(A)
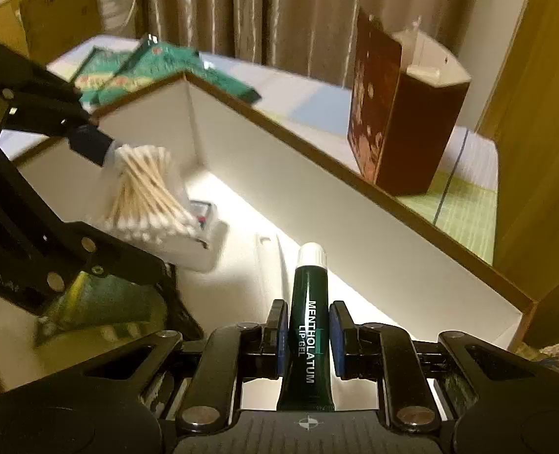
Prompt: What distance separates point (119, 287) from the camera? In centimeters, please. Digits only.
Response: 27.6

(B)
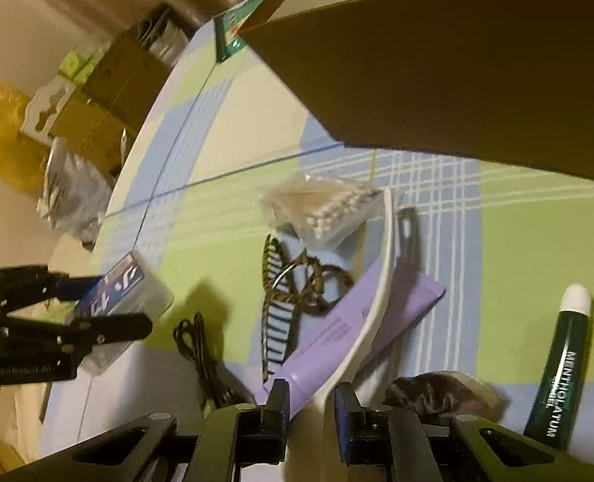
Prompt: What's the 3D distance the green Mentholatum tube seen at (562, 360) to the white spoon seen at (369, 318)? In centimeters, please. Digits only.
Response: 9.3

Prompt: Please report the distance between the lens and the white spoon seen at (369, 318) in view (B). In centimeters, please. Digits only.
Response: 18.4

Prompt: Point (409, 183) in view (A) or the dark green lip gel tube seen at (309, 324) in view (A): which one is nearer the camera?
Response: dark green lip gel tube seen at (309, 324) in view (A)

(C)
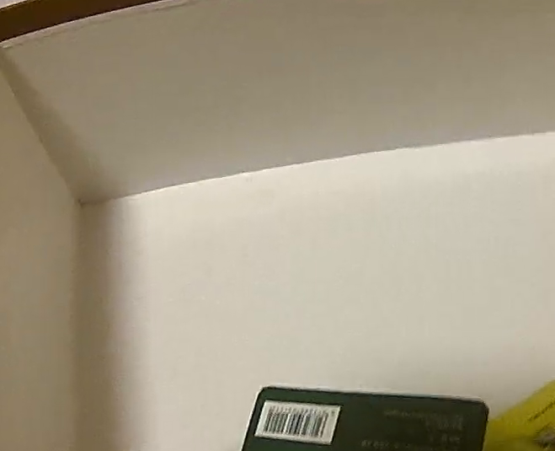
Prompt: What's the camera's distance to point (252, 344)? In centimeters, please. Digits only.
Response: 24.2

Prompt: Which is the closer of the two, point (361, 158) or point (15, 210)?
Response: point (15, 210)

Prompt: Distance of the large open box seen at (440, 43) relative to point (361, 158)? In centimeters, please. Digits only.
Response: 7.2

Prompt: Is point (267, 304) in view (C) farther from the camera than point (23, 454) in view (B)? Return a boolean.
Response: false

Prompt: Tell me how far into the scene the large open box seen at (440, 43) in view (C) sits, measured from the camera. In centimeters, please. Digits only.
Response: 22.9

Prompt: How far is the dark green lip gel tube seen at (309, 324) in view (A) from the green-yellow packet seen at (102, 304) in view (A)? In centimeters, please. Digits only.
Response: 20.8

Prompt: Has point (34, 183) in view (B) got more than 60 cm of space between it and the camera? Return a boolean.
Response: true

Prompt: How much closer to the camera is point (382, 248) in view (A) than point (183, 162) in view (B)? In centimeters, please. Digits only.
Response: 18.9

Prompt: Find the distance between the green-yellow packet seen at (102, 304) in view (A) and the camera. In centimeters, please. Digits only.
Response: 26.3

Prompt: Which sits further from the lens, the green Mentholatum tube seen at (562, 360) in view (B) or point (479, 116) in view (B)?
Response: point (479, 116) in view (B)

